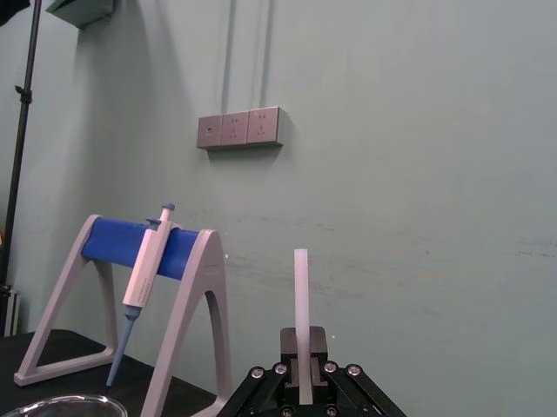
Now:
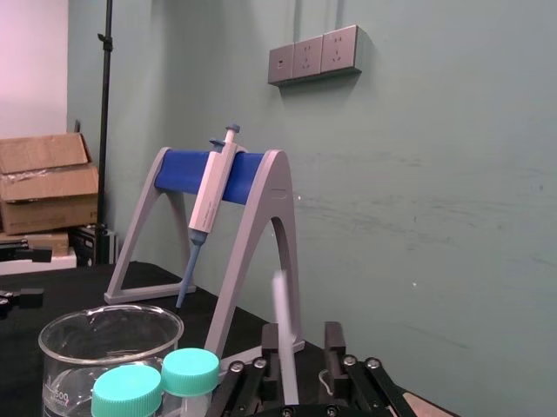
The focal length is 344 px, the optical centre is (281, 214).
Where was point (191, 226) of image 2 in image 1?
[125, 301]
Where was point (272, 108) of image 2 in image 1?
[201, 170]
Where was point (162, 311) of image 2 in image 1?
[106, 400]
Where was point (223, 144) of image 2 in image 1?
[159, 222]
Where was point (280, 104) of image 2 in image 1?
[208, 166]
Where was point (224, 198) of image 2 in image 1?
[158, 272]
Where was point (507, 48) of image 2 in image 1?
[396, 139]
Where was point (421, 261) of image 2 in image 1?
[338, 315]
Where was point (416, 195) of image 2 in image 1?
[332, 256]
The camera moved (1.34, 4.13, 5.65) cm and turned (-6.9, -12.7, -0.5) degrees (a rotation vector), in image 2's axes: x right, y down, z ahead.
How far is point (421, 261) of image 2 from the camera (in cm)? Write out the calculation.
Same point in image 1: (338, 315)
Lens distortion: small
Without the rotation = (338, 315) rotated by (6.9, 12.7, 0.5) degrees = (417, 277)
Disparity in y = 277 - 261 = 16 px
Pixels from centre = 277 - 214 = 63 px
Depth = (focal length * move down - pixels from centre * move ahead) / disparity = (344 * 4.13 - 63 * 5.65) / 16 = (1420.72 - 355.95) / 16 = 1064.77 / 16 = 66.5 cm
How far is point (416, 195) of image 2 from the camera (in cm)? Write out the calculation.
Same point in image 1: (332, 256)
Lens distortion: small
Without the rotation = (332, 256) rotated by (6.9, 12.7, 0.5) degrees = (413, 216)
Disparity in y = 216 - 195 = 21 px
Pixels from centre = 216 - 214 = 2 px
Depth = (focal length * move down - pixels from centre * move ahead) / disparity = (344 * 4.13 - 2 * 5.65) / 21 = (1420.72 - 11.3) / 21 = 1409.42 / 21 = 67.1 cm
